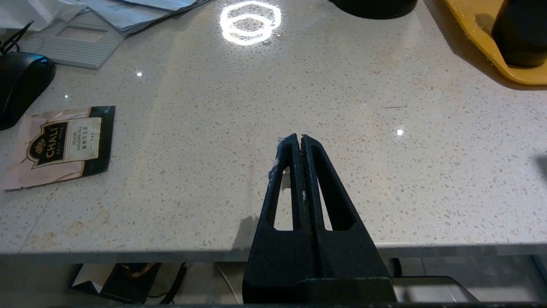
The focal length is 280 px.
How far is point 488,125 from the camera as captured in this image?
0.973 feet

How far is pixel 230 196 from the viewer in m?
0.254

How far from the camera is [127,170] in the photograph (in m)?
0.271

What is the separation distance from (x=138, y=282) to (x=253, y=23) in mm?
891

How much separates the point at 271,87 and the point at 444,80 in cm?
21.0

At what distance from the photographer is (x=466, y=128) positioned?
0.967 ft

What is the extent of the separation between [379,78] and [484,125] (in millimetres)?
123

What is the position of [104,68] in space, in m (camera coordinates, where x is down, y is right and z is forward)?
(-0.114, -0.219, 0.355)

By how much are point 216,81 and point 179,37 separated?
11.3 centimetres

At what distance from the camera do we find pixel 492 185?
0.841 feet

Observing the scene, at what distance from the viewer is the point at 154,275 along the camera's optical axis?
993 mm

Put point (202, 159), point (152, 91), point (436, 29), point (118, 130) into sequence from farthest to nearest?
point (436, 29) → point (152, 91) → point (118, 130) → point (202, 159)

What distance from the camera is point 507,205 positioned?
0.245 meters

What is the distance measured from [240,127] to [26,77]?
25.4cm

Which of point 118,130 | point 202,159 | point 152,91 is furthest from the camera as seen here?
point 152,91

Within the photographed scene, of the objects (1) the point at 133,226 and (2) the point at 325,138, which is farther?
(2) the point at 325,138

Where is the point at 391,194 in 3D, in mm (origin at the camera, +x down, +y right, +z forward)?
(33, 106, 252)

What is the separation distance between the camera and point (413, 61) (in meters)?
0.357

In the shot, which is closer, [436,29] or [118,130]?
[118,130]

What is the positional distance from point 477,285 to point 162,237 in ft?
3.834

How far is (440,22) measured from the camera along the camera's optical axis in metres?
0.407

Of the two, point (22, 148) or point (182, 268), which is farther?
point (182, 268)

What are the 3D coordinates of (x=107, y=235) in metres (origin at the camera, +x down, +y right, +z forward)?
(0.066, -0.143, 0.236)
